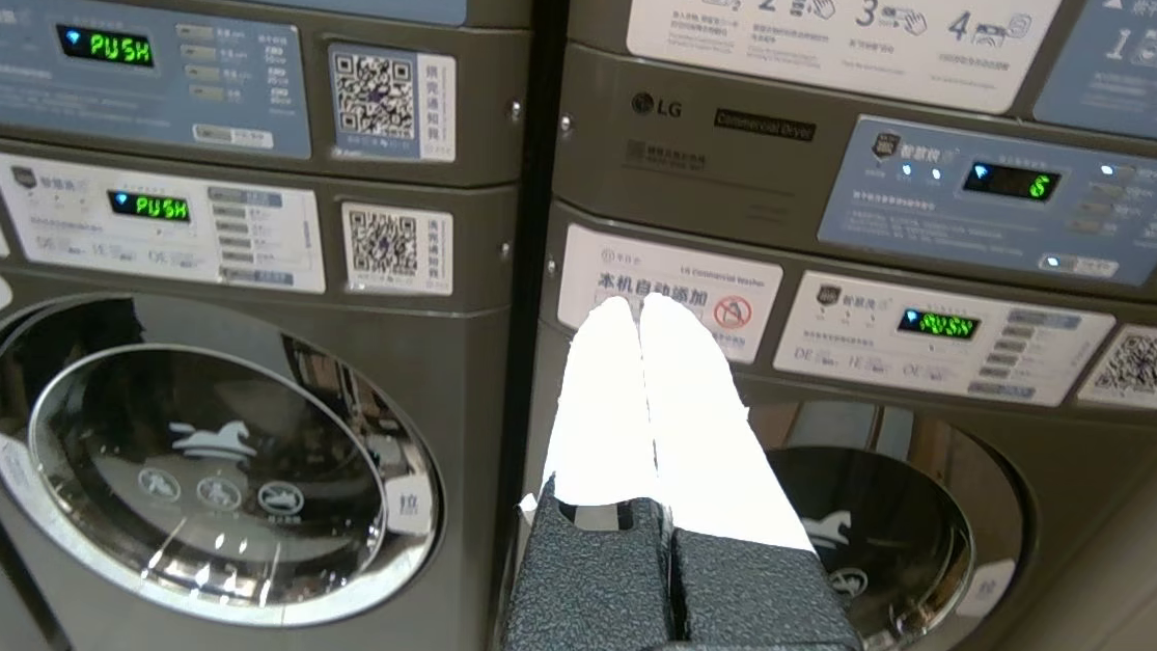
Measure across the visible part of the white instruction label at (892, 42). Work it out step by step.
Physical span ≈ 28.6 cm
Opposite edges: (627, 42), (1041, 42)
Span in pixels = 1041 - 627 = 414 px
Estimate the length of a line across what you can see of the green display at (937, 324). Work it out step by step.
Physical span ≈ 6.7 cm
Opposite edges: (902, 319), (975, 330)
Span in pixels = sqrt((975 - 902)^2 + (330 - 319)^2) = 74 px
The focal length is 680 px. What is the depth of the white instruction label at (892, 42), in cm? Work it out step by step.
Distance from the camera = focal length * physical span / span in pixels = 680 * 28.6 / 414 = 47.0 cm
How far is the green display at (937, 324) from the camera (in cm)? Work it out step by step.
Distance from the camera = focal length * physical span / span in pixels = 680 * 6.7 / 74 = 61.6 cm
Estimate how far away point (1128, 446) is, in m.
0.687
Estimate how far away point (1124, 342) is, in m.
0.607
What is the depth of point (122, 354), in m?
0.716
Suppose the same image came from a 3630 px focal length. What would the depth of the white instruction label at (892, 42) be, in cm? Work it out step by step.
Distance from the camera = focal length * physical span / span in pixels = 3630 * 28.6 / 414 = 250.8 cm
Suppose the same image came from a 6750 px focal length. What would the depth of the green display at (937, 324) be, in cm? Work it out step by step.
Distance from the camera = focal length * physical span / span in pixels = 6750 * 6.7 / 74 = 611.1 cm
